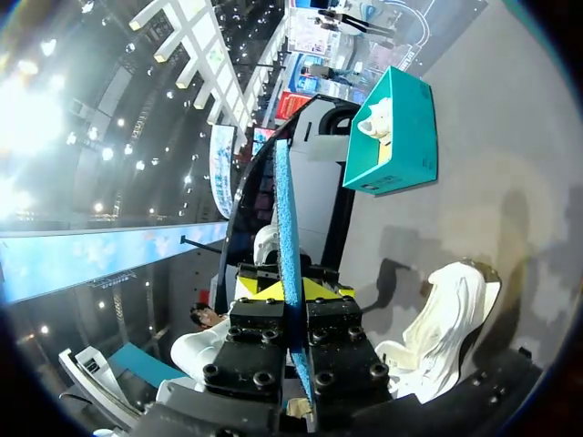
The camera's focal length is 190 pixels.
Prompt: depth of the spot at pixel (x=218, y=226)
[A] 3.451 m
[B] 6.683 m
Response: B

Prompt: What's the range from the camera to the spot at pixel (x=202, y=340)?
[A] 0.203 m
[B] 0.399 m
[C] 1.551 m
[D] 0.787 m
Response: B

Prompt: I want the one farther from the camera, the spot at pixel (x=293, y=291) or the spot at pixel (x=369, y=157).
[A] the spot at pixel (x=293, y=291)
[B] the spot at pixel (x=369, y=157)
Response: B

Prompt: Give me the depth of the spot at pixel (x=151, y=186).
[A] 14.127 m
[B] 2.449 m
[C] 7.877 m
[D] 4.392 m
Response: D

Prompt: The spot at pixel (x=341, y=334) is how far from the camera?
[A] 0.036 m
[B] 0.019 m
[C] 0.133 m
[D] 0.070 m
Response: D

